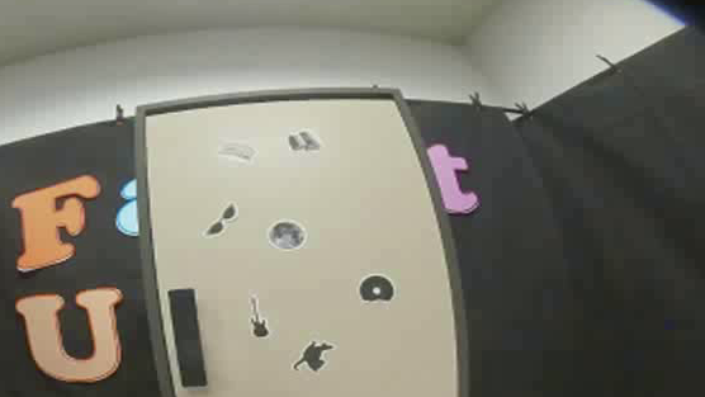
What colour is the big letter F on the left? The letter F is orange.
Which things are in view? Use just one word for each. letters, panel, sunglasses, moon, record, guitar, book, wall, ceiling
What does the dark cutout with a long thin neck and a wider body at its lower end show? It shows a guitar.
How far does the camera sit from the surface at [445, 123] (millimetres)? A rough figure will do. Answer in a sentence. From where the picture was taken, the surface at [445, 123] is about 1316 mm away.
